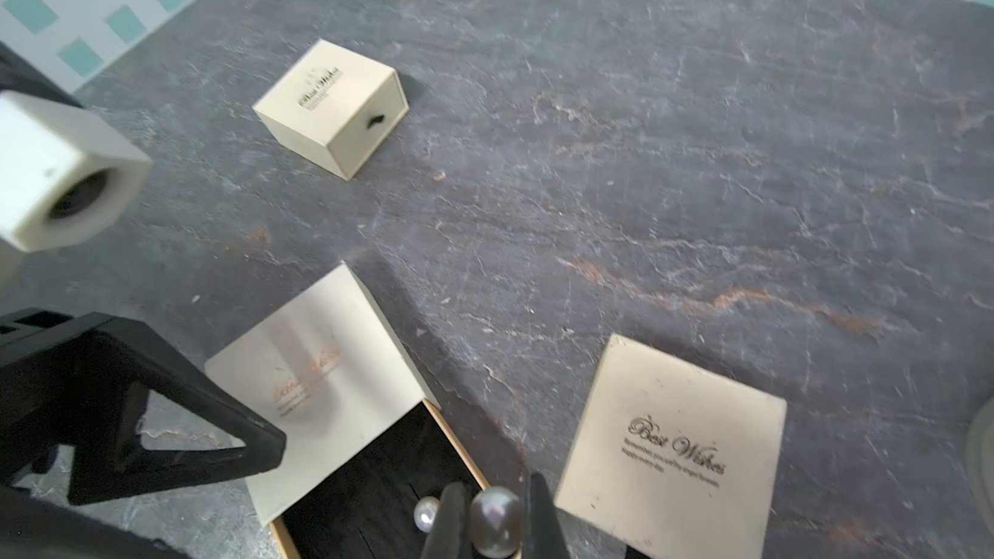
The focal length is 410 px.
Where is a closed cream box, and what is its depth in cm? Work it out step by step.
Position in the image: (331, 108)
Edges: (291, 67), (381, 144)
Span in the image = √((381 - 291)² + (144 - 67)²) = 118 px
Real span ≈ 8.7 cm
Distance from the camera = focal length × real span / span in the image = 410 × 8.7 / 118 = 30.2 cm
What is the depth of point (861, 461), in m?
0.20
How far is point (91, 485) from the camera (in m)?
0.16
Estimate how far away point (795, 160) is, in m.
0.27
